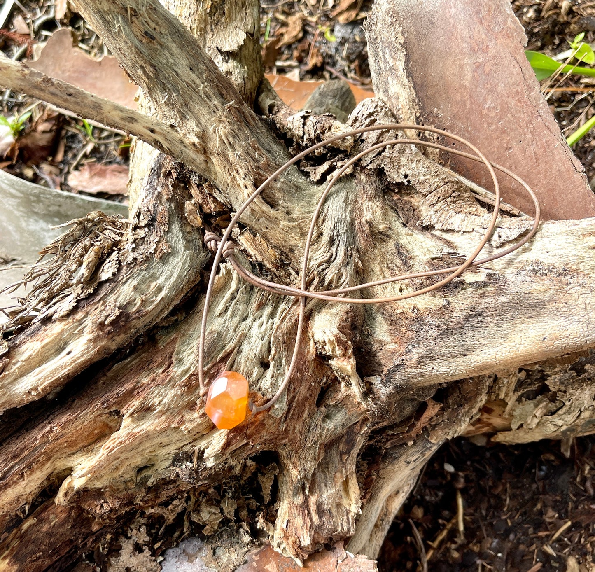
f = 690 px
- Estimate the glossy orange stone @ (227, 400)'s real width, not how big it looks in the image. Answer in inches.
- approx. 0.6 inches
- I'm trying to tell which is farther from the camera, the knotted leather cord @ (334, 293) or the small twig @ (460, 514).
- the small twig
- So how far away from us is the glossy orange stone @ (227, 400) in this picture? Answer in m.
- approx. 0.270 metres
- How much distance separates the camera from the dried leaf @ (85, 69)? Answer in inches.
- approx. 17.3 inches
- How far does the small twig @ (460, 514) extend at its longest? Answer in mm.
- approx. 29 millimetres
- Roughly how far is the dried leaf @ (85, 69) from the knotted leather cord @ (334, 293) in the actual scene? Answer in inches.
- approx. 10.2 inches
